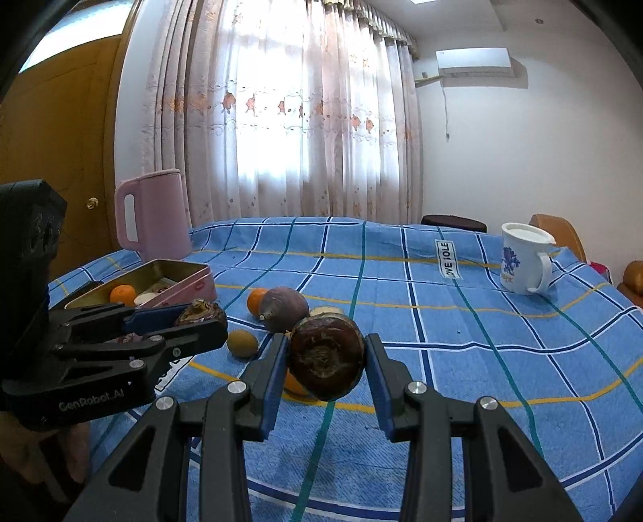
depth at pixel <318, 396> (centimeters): 10.8
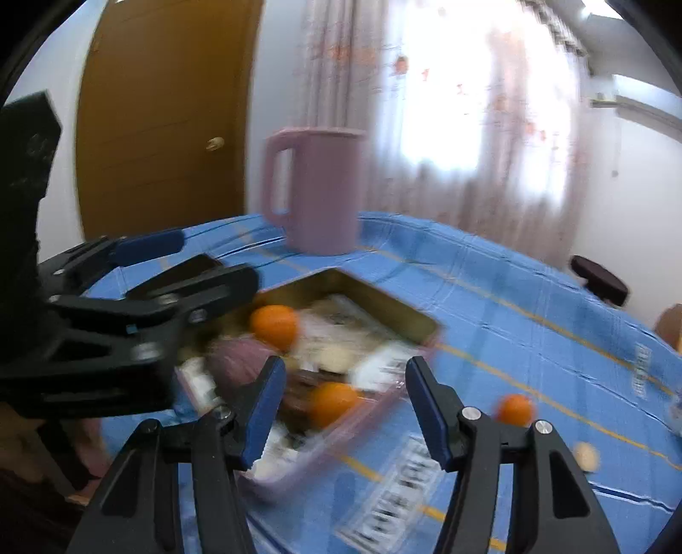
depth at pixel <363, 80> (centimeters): 77.5
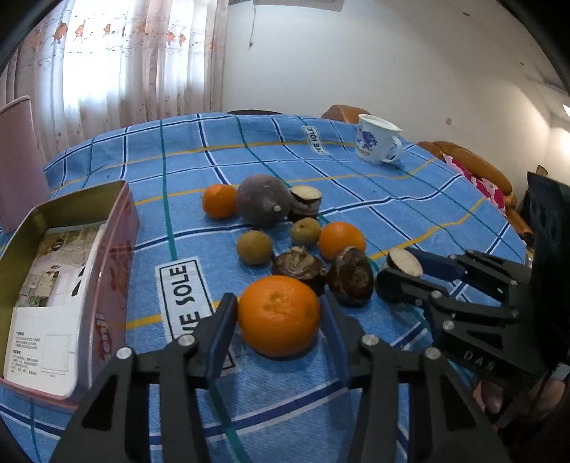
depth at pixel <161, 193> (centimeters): 23.4
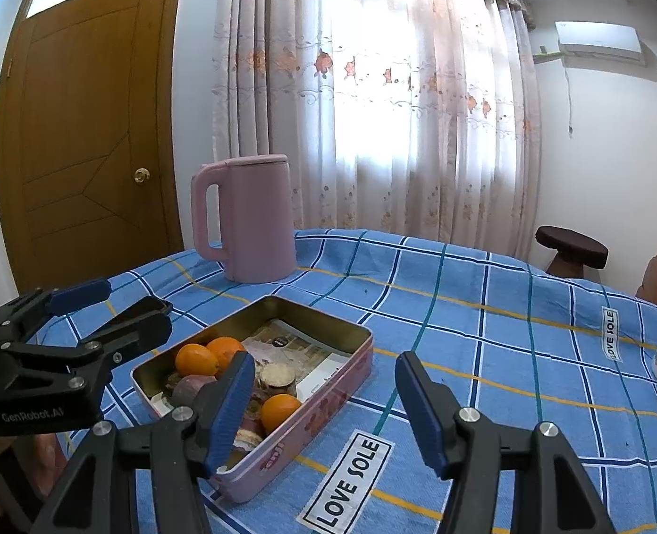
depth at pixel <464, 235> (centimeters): 166.0
